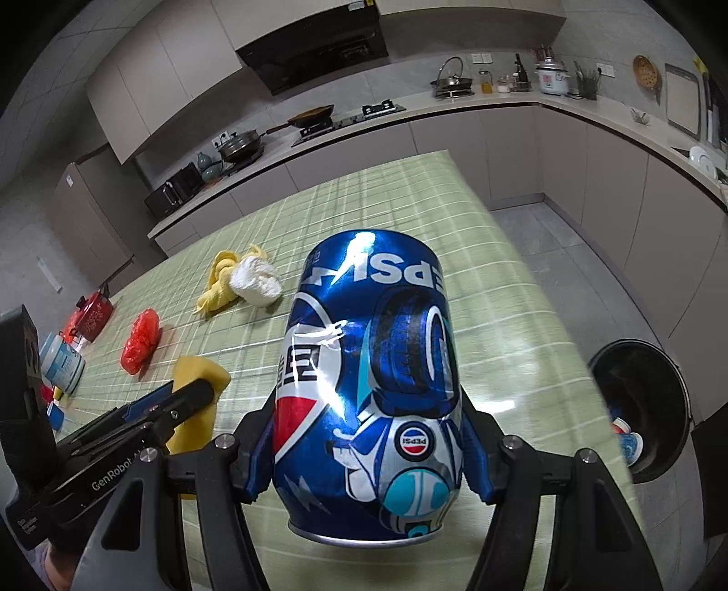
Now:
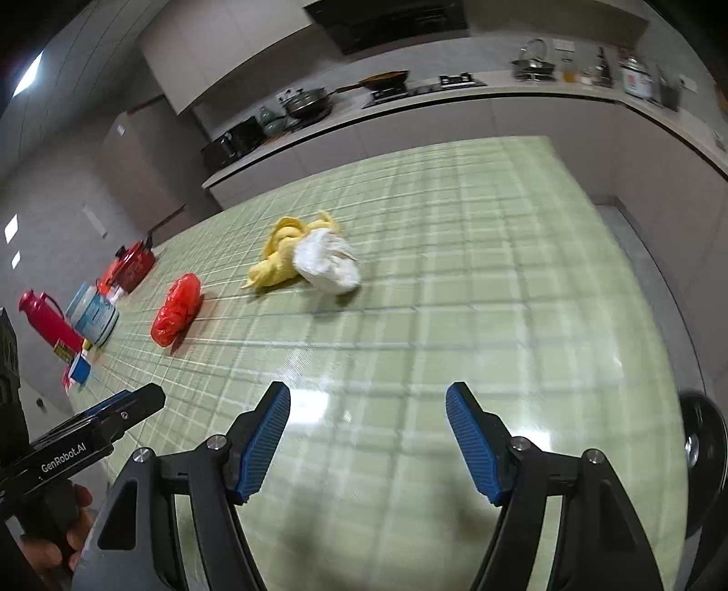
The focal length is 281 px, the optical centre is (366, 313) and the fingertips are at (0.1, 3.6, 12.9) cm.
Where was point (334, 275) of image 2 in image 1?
[261, 289]
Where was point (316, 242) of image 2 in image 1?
[246, 267]
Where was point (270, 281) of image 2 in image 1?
[215, 306]
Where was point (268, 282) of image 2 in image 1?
[213, 307]
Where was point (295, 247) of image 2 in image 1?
[231, 273]
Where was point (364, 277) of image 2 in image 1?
[285, 290]
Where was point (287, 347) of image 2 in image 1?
[231, 351]
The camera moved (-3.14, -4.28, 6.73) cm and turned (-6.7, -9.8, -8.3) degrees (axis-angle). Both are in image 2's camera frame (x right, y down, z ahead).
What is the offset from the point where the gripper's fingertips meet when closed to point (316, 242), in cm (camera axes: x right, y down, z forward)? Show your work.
In image 1: (246, 267)
Lens distortion: too large to triangulate
Estimated depth ≈ 24.2 cm
Right of the camera ≈ -4.5 cm
Down from the camera ≈ -6.3 cm
From the fingertips = (right, down, depth) − fingertips = (-4.5, -6.3, 24.2) − (0.1, 3.6, 12.9) = (-4.6, -9.9, 11.3) cm
Between the fingers? no
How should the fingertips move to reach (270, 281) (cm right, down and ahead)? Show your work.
In image 1: (215, 306)
Lens distortion: too large to triangulate
Estimated depth ≈ 31.6 cm
Right of the camera ≈ -11.4 cm
Down from the camera ≈ -3.8 cm
From the fingertips = (right, down, depth) − fingertips = (-11.4, -3.8, 31.6) − (0.1, 3.6, 12.9) = (-11.5, -7.4, 18.7) cm
Between the fingers? no
